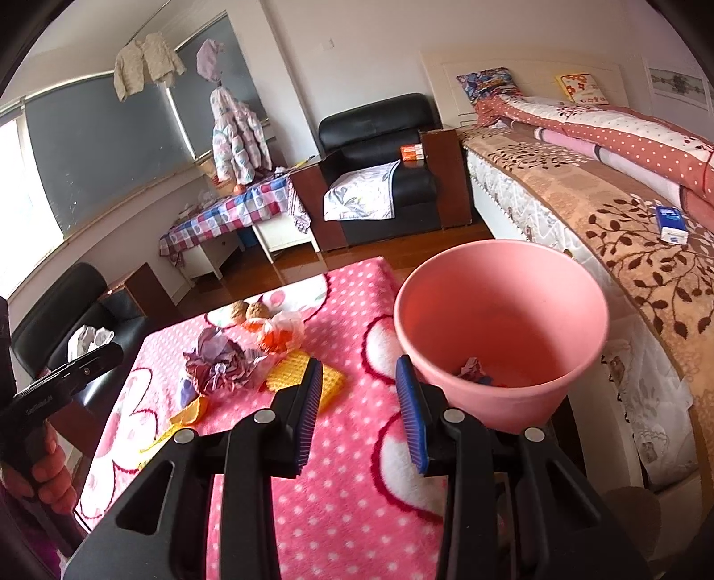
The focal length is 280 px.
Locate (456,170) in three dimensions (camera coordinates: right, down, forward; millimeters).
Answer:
(493, -619, 1221)

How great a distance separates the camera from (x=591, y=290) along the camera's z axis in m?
0.207

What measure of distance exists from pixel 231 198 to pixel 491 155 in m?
1.514

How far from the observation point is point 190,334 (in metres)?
0.428

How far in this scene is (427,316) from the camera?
0.330 m

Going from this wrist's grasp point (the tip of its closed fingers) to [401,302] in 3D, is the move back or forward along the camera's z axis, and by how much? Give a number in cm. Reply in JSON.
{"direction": "forward", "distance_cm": 15.1}

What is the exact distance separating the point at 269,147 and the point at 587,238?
84.69 inches

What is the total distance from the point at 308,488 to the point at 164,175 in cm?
257.3

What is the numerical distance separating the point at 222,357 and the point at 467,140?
1360 mm

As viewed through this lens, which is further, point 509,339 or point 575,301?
point 509,339

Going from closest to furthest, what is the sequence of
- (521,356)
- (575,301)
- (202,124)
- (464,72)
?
(575,301) → (521,356) → (464,72) → (202,124)

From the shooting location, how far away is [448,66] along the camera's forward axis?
126.7 cm

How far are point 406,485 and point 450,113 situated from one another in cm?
197.0

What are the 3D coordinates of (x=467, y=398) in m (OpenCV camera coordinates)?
(0.083, 0.079, 0.188)

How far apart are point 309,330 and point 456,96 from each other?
1850mm

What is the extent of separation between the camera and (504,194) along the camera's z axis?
30.70 inches

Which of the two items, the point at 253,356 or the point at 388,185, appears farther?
the point at 388,185

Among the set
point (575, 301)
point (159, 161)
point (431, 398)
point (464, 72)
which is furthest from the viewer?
point (159, 161)

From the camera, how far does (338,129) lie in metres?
1.652

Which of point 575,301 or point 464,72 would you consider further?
point 464,72

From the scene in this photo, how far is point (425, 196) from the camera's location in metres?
1.317

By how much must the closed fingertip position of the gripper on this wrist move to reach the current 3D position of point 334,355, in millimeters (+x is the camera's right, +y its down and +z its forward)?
(-28, 32, 170)

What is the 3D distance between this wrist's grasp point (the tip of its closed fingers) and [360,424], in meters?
0.117

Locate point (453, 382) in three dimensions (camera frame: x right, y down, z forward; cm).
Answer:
(6.9, 6.4, 18.6)

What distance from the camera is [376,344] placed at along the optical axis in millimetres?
280

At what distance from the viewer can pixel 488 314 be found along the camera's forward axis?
0.375 m

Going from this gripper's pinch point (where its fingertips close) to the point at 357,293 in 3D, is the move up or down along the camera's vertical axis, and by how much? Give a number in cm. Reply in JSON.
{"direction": "up", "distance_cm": 3.7}
